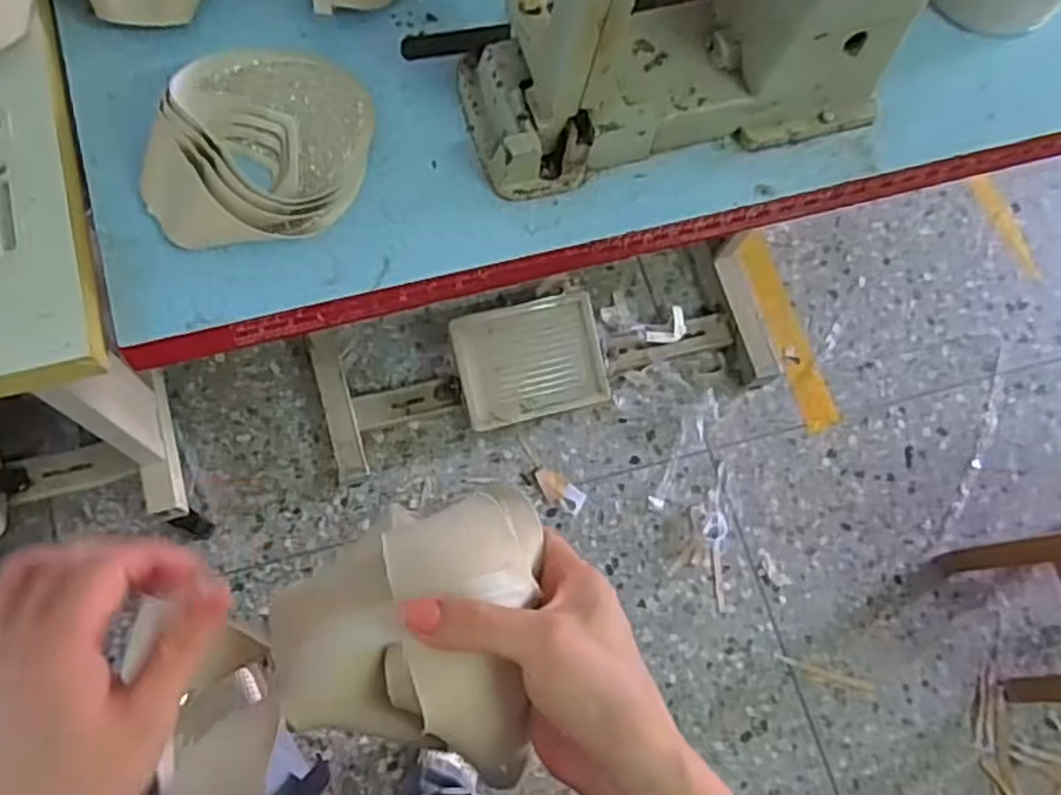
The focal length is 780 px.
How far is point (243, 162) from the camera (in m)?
0.641
